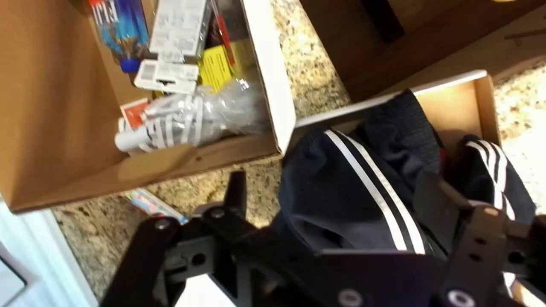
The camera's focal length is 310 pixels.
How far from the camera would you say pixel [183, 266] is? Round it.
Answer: Around 11 centimetres.
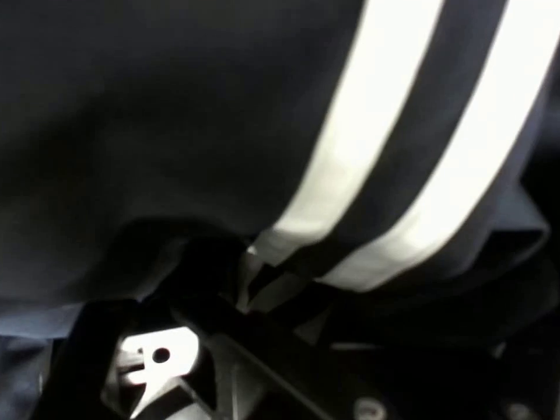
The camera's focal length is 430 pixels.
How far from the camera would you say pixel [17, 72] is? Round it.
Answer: Around 6 centimetres.
